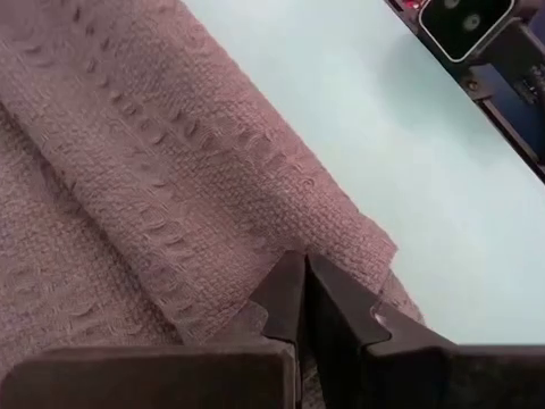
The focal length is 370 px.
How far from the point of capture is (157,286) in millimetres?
120

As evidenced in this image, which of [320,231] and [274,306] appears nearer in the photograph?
[274,306]

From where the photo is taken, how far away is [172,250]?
12.1 cm

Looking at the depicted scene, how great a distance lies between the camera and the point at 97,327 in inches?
5.02

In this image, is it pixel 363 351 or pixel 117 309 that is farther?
pixel 117 309

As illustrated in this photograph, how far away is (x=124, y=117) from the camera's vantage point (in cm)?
13.8

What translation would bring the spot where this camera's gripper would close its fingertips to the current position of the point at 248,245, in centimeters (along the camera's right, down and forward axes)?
(-1.8, -0.6, 1.3)

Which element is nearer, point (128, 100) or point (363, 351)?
point (363, 351)

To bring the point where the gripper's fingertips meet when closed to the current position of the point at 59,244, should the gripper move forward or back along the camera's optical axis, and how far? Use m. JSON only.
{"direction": "forward", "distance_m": 0.028}

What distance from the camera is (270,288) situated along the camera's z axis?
0.081 metres

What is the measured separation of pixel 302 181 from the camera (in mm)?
118

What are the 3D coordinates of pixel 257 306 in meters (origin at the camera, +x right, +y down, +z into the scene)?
(-0.003, 0.020, 0.072)

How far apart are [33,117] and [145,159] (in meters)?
0.049

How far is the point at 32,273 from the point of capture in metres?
0.132

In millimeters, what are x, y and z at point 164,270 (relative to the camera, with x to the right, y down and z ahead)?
(-35, 22, 120)

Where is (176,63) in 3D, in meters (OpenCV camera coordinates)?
(-0.035, -0.051, 0.132)

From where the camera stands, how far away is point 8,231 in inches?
5.37

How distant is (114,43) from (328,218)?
10.6cm

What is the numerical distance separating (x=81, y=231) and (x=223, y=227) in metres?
0.060

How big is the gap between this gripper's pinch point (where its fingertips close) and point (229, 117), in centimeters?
5.7

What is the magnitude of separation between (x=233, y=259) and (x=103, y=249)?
5.6 centimetres

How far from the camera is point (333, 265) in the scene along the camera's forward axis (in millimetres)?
96

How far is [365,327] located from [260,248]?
6.2cm

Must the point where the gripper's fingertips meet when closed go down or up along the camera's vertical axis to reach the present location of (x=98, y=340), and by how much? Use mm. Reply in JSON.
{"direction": "down", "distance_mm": 27}

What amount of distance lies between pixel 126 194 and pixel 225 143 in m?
0.039
